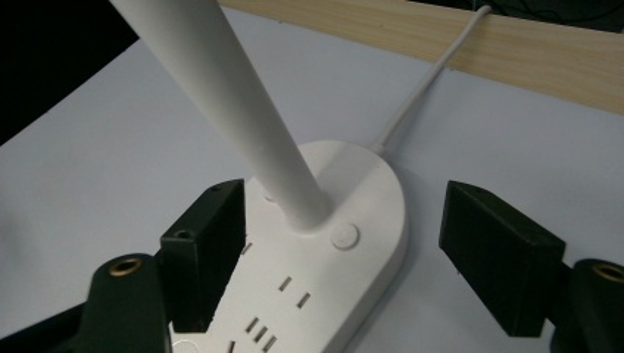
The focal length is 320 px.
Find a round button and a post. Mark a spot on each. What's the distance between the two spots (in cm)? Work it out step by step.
Round button: pixel (346, 237), depth ~ 15.7 cm
Post: pixel (243, 124), depth ~ 10.5 cm
Difference across the image ~ 6.1 cm
Depth difference = 15.7 - 10.5 = 5.2 cm
Straight-line distance = sqrt(difference across the image**2 + depth difference**2) = sqrt(6.1**2 + 5.2**2) = 8.0 cm
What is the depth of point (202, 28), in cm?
8.1
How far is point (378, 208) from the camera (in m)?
0.162
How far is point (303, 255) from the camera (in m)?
0.161
